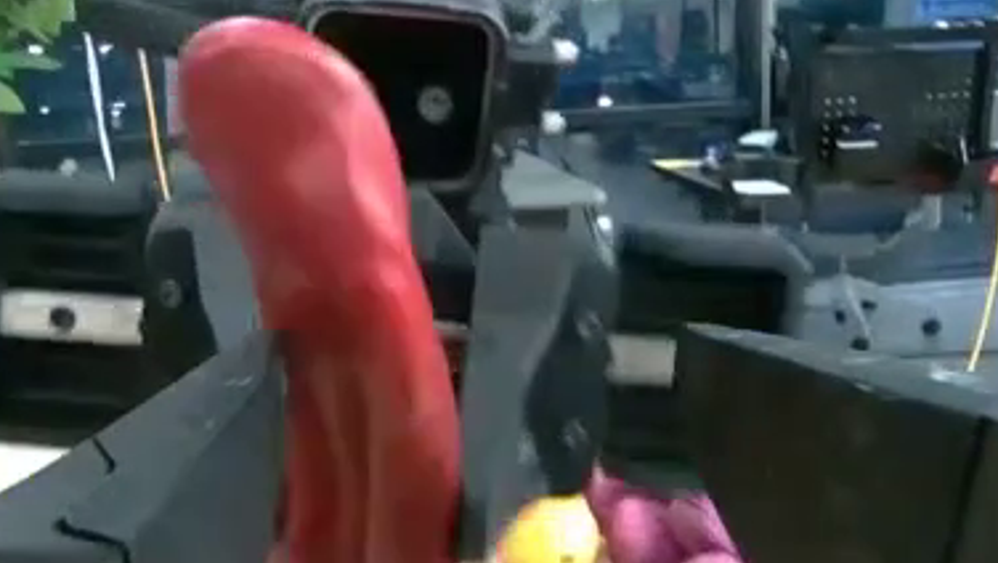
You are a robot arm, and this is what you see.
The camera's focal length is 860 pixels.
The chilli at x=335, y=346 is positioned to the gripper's left.
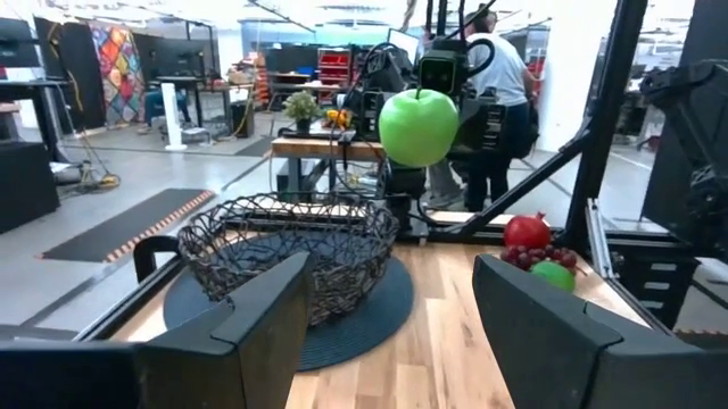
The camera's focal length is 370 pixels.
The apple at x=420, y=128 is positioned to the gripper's right.
